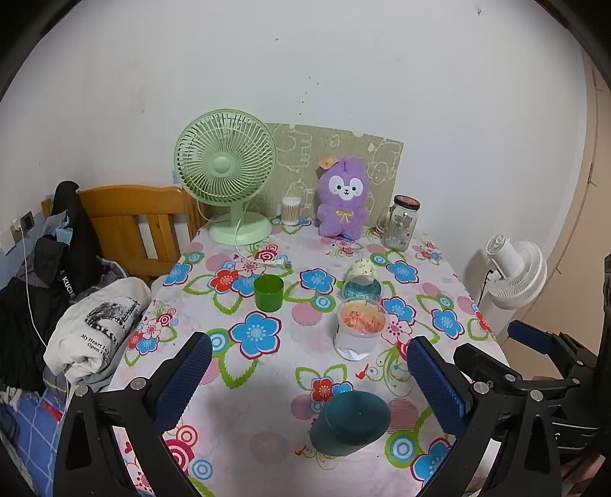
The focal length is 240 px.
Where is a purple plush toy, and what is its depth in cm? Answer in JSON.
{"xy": [344, 200], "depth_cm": 58.7}
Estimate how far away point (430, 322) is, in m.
0.410
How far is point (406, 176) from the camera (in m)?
0.639
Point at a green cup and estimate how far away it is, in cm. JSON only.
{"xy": [268, 292], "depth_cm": 42.1}
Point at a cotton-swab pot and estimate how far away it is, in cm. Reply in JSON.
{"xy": [291, 210], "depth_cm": 65.4}
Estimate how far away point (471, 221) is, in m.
0.720
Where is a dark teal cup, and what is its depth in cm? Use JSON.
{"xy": [349, 423], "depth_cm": 16.5}
